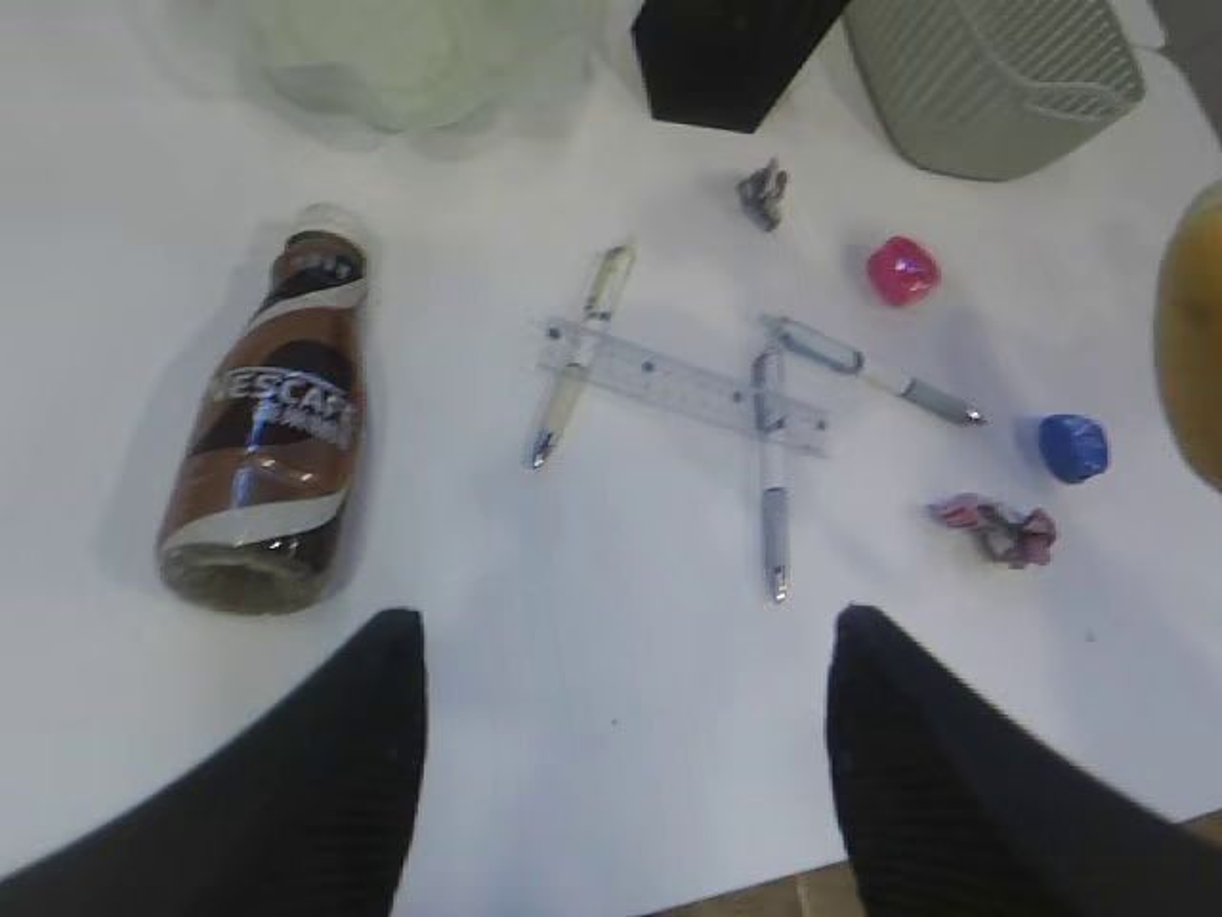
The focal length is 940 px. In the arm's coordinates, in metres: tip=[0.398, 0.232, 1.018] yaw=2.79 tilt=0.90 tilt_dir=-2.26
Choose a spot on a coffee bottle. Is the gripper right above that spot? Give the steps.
Coffee bottle: at (249, 539)
Spot straight below the gripper: (336, 818)
Offset right in the picture ≈ -0.046 m
Offset up in the picture ≈ 0.077 m
Picture right, in the arm's axes = (cos(yaw), sin(yaw)) = (cos(2.79), sin(2.79)) = (-0.939, 0.344)
Picture up, in the arm's axes = (-sin(yaw), cos(yaw)) = (-0.344, -0.939)
Move = offset right · picture right + offset up · picture up = -0.046 · (-0.939, 0.344) + 0.077 · (-0.344, -0.939) = (0.017, -0.088) m
New position = tip + move = (0.398, 0.232) + (0.017, -0.088) = (0.415, 0.144) m
Distance to move = √(0.017² + (-0.088)²) = 0.090 m
Lined up (within 0.02 m)? 0.090 ≥ 0.02, so no
